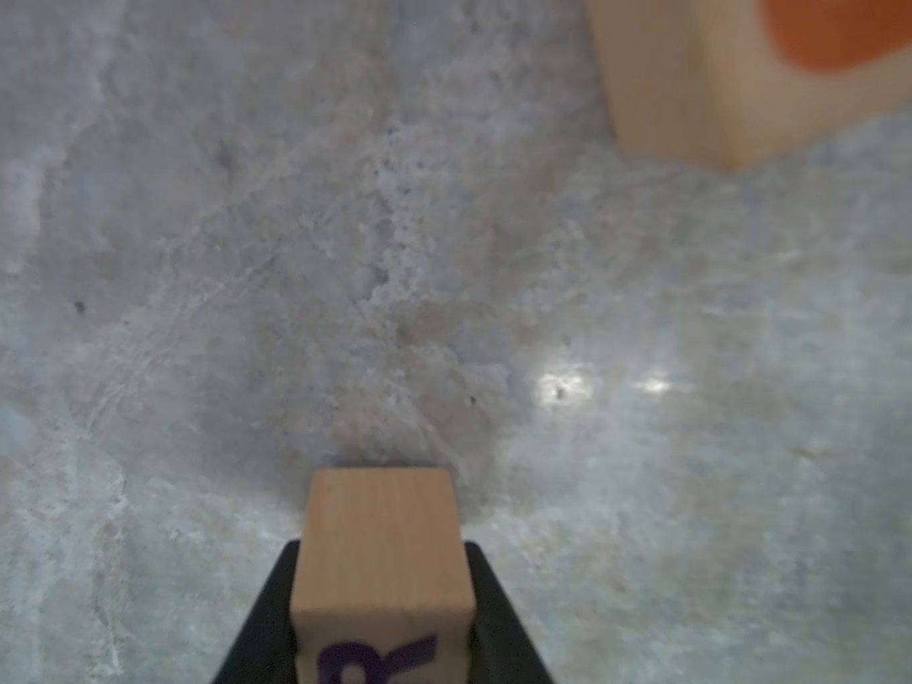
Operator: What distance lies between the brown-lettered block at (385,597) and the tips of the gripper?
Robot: I'd put it at 0.025 m.
